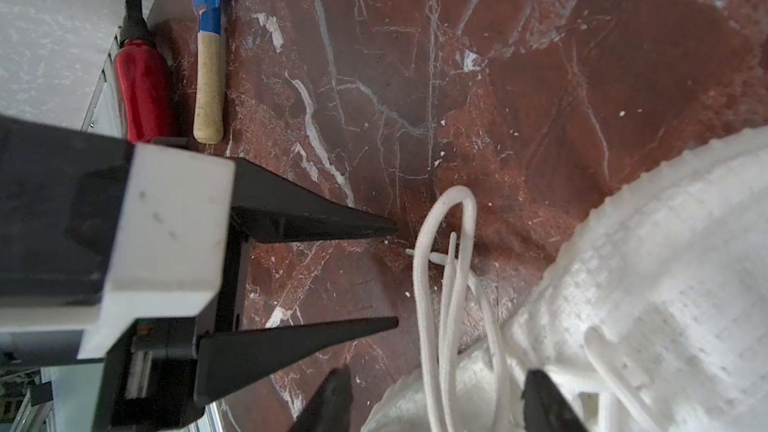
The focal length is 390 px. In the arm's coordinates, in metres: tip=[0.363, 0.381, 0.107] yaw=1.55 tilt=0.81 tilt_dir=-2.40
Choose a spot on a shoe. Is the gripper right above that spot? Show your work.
Shoe: at (755, 318)
Where the gripper would land: (518, 327)
Gap right in the image ≈ 0.067 m
Gap up in the image ≈ 0.010 m
Image right, in the arm's axes = (cos(yaw), sin(yaw)) = (cos(1.55), sin(1.55)) = (0.021, 1.000)
Image up, in the arm's axes = (-sin(yaw), cos(yaw)) = (-1.000, 0.021)
Move = gap right · image right + gap up · image up = 0.067 · (0.021, 1.000) + 0.010 · (-1.000, 0.021) = (-0.009, 0.067) m
Target = tip + move = (0.363, 0.381) + (-0.009, 0.067) = (0.354, 0.448) m
Distance to move = √((-0.009)² + 0.067²) = 0.068 m
Lined up (within 0.02 m)? 0.068 ≥ 0.02, so no
